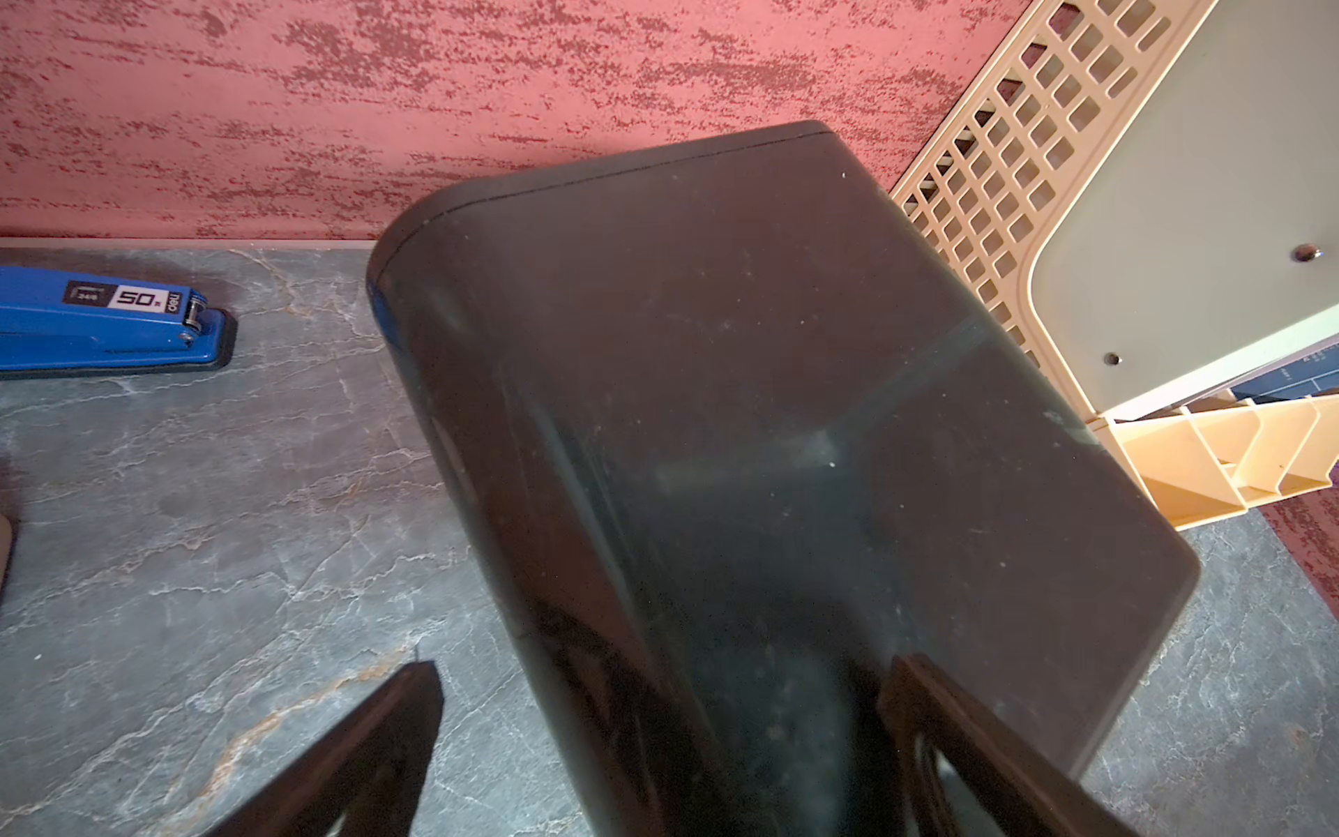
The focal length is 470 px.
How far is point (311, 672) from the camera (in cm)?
22.2
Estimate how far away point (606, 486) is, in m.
0.104
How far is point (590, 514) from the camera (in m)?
0.100
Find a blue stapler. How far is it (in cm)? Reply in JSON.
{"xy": [123, 326], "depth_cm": 23.5}
